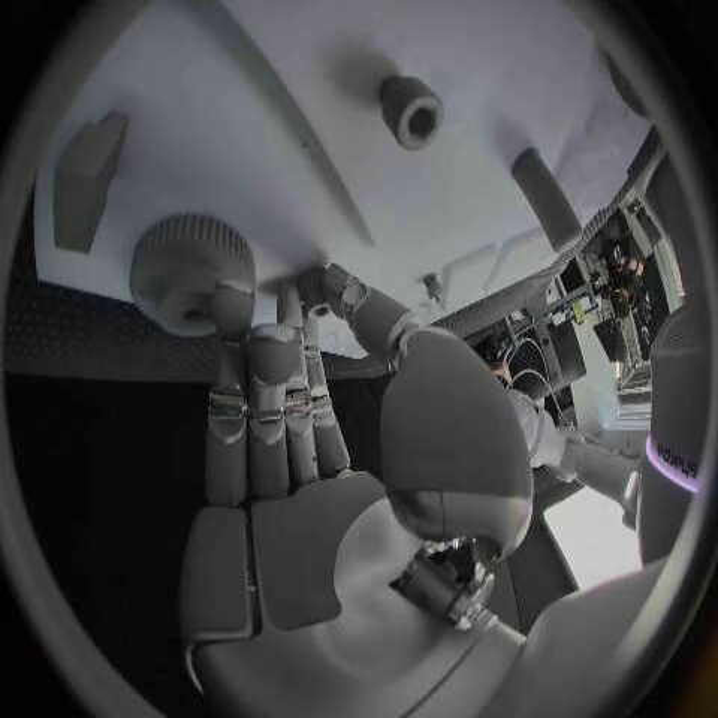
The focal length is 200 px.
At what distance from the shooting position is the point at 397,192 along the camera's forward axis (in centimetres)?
7.2

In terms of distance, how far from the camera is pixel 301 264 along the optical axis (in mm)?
103

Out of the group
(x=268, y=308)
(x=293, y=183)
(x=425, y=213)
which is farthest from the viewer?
(x=268, y=308)

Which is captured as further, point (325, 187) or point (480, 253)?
point (480, 253)

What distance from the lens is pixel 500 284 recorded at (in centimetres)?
24.2

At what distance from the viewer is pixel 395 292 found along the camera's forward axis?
0.172 m

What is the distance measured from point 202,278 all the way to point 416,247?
0.117 m

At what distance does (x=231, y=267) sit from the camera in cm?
6.6

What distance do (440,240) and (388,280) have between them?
47 mm

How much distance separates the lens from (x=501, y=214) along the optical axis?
0.338ft

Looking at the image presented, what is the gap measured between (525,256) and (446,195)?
0.588ft

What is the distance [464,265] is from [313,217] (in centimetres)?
13.5

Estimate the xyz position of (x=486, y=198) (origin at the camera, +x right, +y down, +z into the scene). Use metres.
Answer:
(0.076, -0.073, 0.086)

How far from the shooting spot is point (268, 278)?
0.338 ft

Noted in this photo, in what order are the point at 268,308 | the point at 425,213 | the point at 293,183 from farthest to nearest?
the point at 268,308 → the point at 425,213 → the point at 293,183

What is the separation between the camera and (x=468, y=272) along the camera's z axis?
0.546ft

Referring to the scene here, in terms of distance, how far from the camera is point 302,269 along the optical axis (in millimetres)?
109

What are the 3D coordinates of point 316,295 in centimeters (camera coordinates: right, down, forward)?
(-2.0, -2.8, 10.9)

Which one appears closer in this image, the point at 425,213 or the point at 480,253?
the point at 425,213

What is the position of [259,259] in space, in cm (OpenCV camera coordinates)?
(-4.6, -3.9, 8.9)

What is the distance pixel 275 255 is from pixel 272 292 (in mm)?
28

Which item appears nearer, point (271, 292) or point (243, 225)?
point (243, 225)
